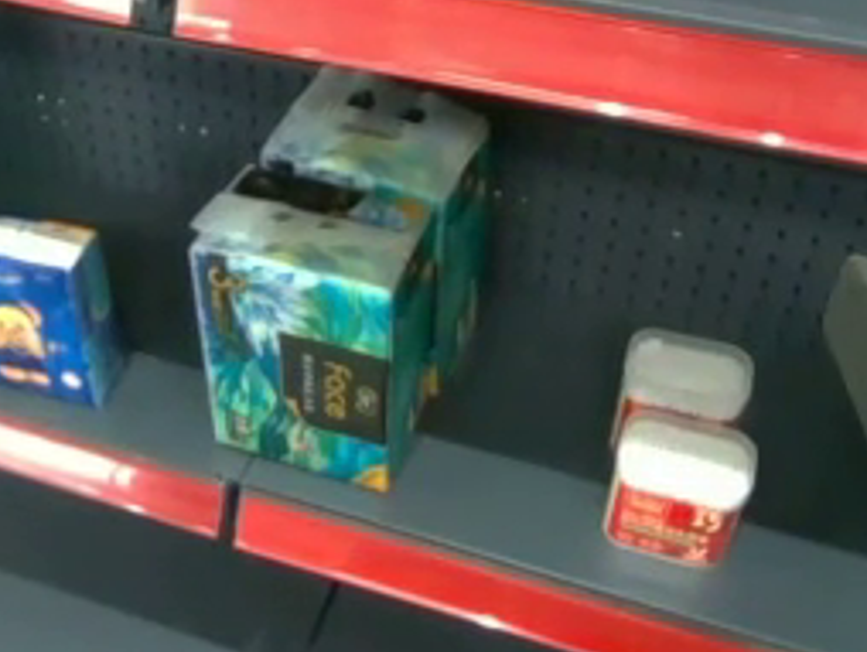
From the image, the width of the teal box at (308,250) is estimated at 14.7 centimeters.
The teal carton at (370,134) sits 73.7 centimeters from the camera.
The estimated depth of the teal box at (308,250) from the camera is 65.3 centimeters.
